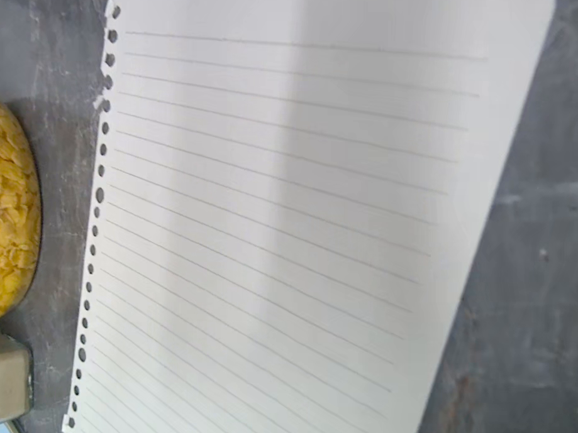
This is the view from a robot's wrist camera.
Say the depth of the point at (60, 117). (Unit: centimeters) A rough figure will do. 24 cm
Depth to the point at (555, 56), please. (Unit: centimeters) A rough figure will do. 10 cm
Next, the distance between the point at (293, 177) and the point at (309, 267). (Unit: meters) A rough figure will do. 0.03 m
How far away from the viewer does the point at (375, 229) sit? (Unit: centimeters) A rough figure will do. 13 cm
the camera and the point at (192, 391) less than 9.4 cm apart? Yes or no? no
